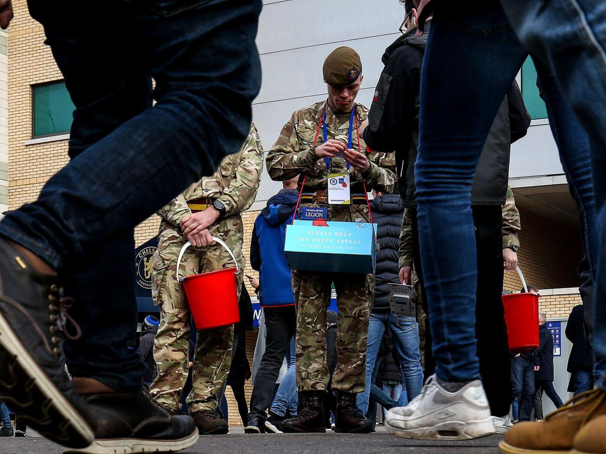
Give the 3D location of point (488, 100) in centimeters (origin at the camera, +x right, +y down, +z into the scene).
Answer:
(49, -33, 258)

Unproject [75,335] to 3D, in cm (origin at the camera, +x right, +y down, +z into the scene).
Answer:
(-42, 20, 184)

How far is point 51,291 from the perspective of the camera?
65.6 inches

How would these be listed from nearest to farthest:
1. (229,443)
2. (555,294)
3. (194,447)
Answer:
(194,447)
(229,443)
(555,294)

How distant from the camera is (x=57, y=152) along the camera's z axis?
19326 millimetres

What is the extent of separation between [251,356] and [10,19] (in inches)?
616

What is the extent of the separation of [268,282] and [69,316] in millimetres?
4504

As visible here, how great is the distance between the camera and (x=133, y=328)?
218 centimetres

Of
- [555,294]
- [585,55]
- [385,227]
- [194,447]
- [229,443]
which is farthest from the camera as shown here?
[555,294]

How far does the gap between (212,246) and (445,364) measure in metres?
2.83

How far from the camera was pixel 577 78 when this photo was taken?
137 cm

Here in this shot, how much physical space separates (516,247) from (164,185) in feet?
12.1

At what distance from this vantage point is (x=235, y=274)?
5.08 meters

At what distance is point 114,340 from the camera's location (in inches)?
82.2

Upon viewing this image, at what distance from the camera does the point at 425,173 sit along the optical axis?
8.80 ft

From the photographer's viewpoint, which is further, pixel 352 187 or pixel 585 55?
pixel 352 187

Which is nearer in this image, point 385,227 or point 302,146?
point 302,146

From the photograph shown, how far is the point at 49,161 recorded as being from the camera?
19.4 meters

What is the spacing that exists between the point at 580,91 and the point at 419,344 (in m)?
5.21

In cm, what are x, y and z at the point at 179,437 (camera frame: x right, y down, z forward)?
(-26, 45, 212)

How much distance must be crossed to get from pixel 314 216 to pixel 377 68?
380 inches

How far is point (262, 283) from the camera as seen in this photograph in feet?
20.8

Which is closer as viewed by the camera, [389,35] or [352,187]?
[352,187]
